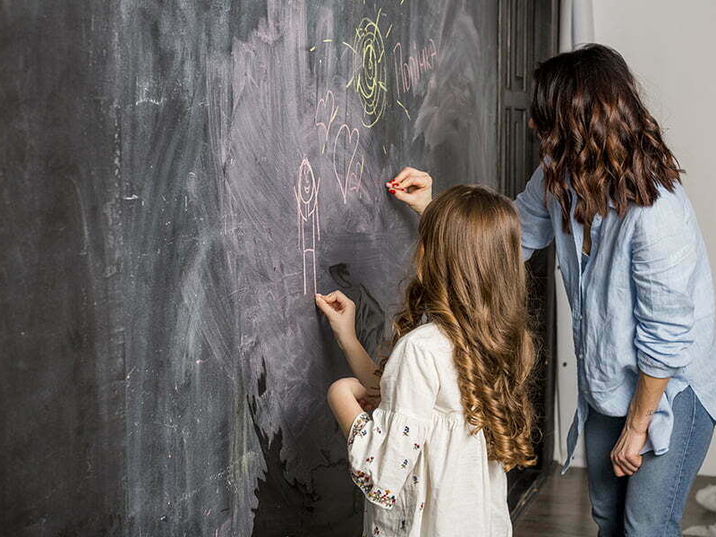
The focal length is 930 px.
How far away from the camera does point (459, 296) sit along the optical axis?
1.58m

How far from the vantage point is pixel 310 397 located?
1.80m

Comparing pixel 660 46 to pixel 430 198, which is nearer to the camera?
pixel 430 198

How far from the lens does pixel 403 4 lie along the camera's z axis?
2214 millimetres

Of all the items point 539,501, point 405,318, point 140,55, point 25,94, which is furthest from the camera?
point 539,501

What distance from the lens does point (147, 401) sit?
1.28m

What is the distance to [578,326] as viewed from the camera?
6.49 ft

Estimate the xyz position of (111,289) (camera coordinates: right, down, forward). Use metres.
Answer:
(-0.31, 0.03, 1.18)

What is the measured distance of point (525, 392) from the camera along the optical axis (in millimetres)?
1715

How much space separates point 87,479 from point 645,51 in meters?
3.59

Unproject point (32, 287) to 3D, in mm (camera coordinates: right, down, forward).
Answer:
(-363, 21, 1041)

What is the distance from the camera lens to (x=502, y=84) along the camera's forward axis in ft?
10.6

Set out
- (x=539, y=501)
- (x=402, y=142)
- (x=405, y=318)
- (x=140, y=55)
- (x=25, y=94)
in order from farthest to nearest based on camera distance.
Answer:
(x=539, y=501)
(x=402, y=142)
(x=405, y=318)
(x=140, y=55)
(x=25, y=94)

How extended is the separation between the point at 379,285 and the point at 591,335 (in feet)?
1.64

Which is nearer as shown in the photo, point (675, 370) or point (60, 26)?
point (60, 26)

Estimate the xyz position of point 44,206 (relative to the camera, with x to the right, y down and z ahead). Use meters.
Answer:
(-0.35, -0.07, 1.05)

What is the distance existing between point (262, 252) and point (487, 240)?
0.38 meters

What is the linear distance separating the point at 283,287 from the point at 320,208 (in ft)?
0.71

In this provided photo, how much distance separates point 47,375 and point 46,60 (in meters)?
0.36

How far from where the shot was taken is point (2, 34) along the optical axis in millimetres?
987

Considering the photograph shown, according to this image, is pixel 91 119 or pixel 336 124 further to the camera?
pixel 336 124

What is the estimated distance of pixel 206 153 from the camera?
54.9 inches

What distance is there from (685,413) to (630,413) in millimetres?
113
